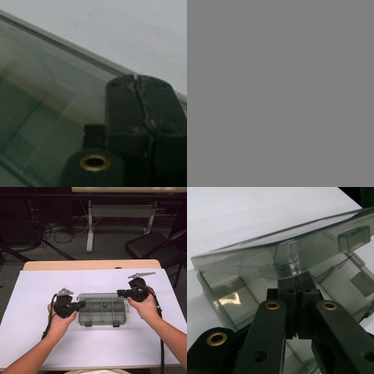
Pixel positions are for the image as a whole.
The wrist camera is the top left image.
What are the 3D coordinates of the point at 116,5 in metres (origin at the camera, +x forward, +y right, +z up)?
(0.288, 0.018, 0.070)

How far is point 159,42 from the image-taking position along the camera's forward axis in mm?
260

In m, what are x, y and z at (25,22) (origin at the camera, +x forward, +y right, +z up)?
(0.305, -0.056, 0.060)

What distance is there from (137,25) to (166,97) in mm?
188

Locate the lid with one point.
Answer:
(2, 84)

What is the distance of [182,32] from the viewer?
25.8cm

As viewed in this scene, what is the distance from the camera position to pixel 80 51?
27.0 cm

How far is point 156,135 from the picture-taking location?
0.249 ft

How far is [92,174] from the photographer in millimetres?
65

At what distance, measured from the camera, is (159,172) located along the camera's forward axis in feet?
0.250

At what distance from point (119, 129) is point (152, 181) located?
0.013 metres

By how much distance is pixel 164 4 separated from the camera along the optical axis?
0.275m

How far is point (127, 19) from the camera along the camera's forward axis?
10.96 inches

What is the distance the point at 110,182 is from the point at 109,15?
235 millimetres
